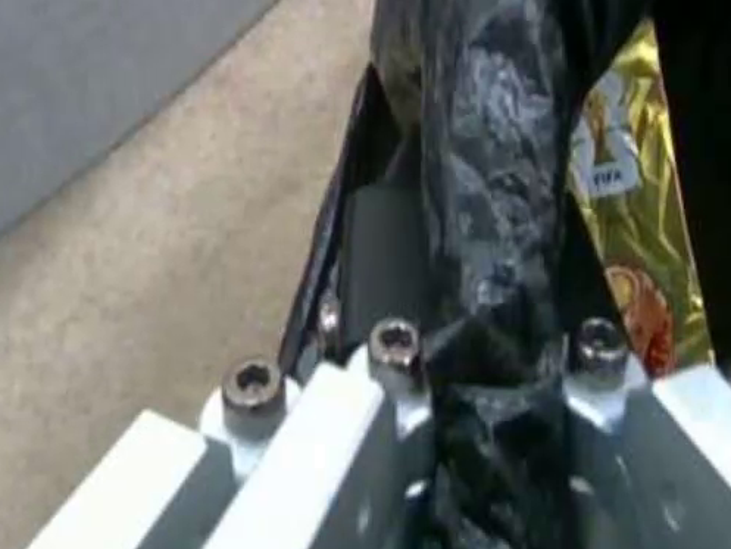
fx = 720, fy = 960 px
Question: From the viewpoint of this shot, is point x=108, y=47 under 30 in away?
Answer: Yes

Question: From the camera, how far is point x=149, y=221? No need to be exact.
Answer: About 22 in

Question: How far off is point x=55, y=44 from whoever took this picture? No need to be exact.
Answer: About 19 in

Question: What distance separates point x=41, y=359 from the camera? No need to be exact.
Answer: About 20 in

